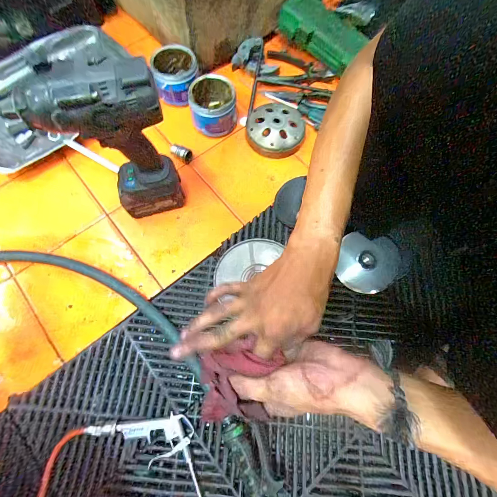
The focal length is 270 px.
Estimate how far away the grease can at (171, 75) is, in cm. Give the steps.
Edge pixels: (174, 44), (174, 106)
Actual size ≈ 14.1 cm
Size in pixels = 106 - 44 = 62 px
Depth = focal length * actual size / size in pixels = 270 * 14.1 / 62 = 61.4 cm
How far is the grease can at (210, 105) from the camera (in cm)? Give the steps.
Edge pixels: (212, 73), (212, 137)
Actual size ≈ 14.0 cm
Size in pixels = 137 - 73 = 64 px
Depth = focal length * actual size / size in pixels = 270 * 14.0 / 64 = 59.1 cm
